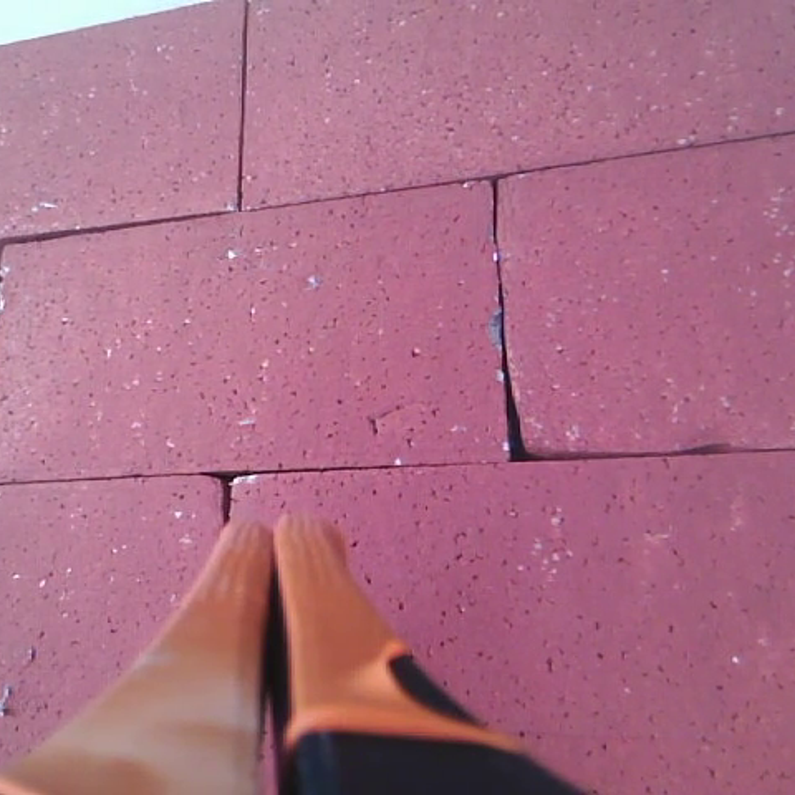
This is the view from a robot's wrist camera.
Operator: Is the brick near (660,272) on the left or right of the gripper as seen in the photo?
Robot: right
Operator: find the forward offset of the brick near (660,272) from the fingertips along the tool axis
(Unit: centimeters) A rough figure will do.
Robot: 20
